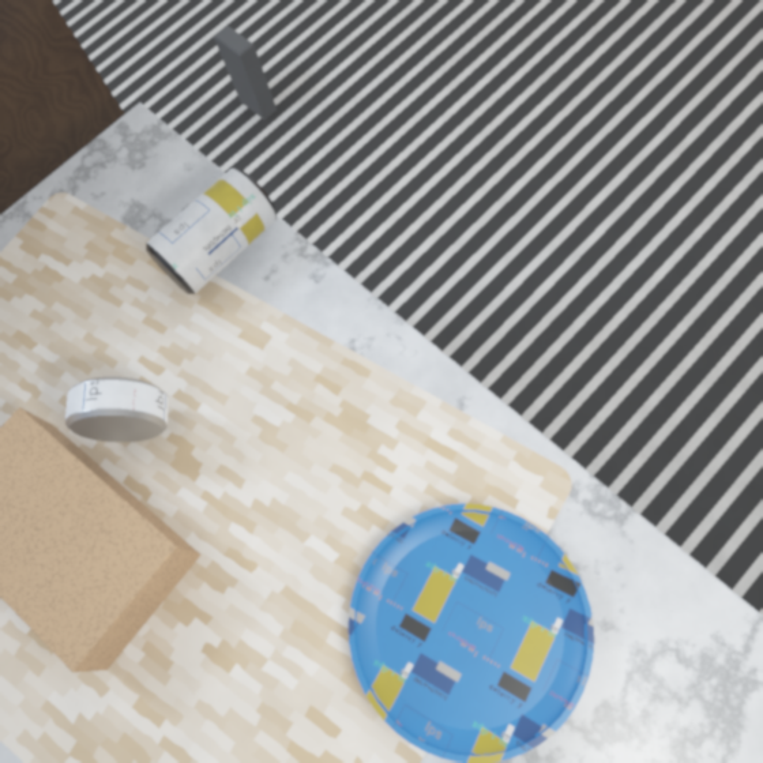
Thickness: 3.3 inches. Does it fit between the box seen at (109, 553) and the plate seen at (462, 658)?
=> Yes
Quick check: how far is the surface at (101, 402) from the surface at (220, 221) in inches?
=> 8.1 inches
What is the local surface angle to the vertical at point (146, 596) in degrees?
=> 1 deg
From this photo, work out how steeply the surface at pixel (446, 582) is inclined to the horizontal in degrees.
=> 0 deg
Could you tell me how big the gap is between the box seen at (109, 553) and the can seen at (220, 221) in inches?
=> 7.1 inches
